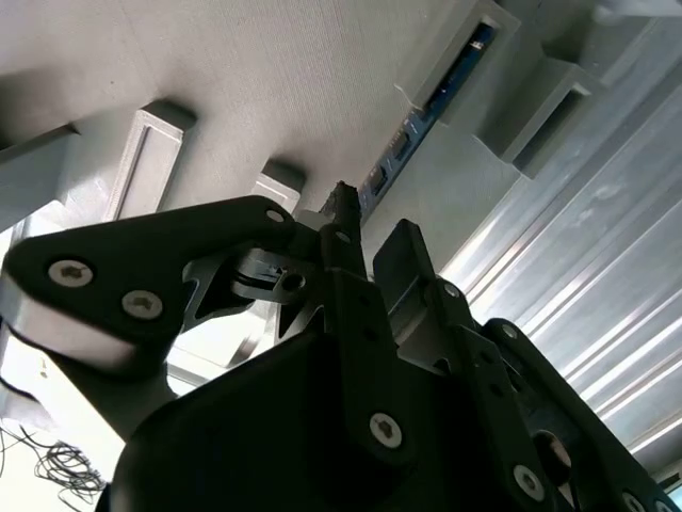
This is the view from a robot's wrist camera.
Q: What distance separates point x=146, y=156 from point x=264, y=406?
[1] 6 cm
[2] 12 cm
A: 2
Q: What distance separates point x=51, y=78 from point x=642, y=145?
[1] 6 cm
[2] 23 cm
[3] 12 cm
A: 2
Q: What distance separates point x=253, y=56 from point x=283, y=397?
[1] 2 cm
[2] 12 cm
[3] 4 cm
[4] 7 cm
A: 2
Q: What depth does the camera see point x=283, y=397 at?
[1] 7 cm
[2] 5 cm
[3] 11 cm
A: 1
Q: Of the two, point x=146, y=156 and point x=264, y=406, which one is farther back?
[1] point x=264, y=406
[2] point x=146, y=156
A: 2
